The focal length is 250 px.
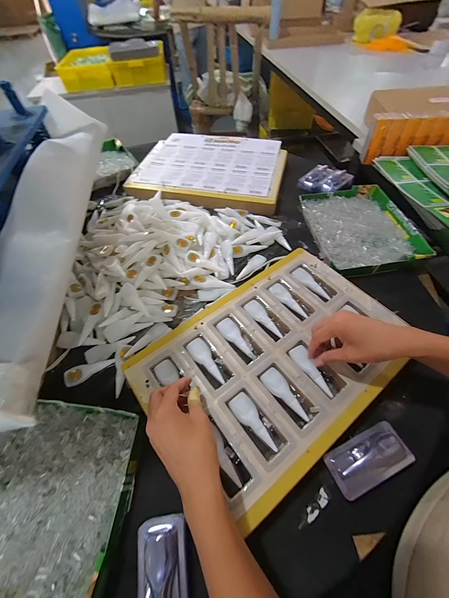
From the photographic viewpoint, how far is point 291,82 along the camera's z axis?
1366 mm

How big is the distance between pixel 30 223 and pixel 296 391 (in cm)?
46.9

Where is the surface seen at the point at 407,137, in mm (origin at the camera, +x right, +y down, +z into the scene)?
(517, -455, 705)

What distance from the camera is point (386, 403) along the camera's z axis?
0.391m

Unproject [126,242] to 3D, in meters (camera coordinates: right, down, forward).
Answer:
(-0.210, -0.121, 0.539)

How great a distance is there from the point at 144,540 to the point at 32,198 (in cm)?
49.8

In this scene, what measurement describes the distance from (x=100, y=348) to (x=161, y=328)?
108 millimetres

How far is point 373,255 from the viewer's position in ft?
1.796

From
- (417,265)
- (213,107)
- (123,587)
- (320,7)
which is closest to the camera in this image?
(123,587)

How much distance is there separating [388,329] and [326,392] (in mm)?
124

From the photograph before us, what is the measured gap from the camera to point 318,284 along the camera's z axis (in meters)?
0.480

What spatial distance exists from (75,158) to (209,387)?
0.520 meters

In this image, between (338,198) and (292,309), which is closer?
(292,309)

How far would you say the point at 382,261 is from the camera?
0.535 m

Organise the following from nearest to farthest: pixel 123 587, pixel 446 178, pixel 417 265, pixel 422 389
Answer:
pixel 123 587 < pixel 422 389 < pixel 417 265 < pixel 446 178

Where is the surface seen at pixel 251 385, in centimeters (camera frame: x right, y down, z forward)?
(4.0, 12.9, 37.6)

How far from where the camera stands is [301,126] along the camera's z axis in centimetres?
214.9

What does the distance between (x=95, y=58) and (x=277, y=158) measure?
223.4 cm

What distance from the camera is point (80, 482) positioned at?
33.4cm

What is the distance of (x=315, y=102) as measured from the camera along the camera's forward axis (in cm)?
110.9

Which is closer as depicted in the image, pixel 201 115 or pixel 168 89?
pixel 201 115

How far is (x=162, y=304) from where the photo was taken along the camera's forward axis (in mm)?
474

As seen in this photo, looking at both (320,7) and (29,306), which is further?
(320,7)
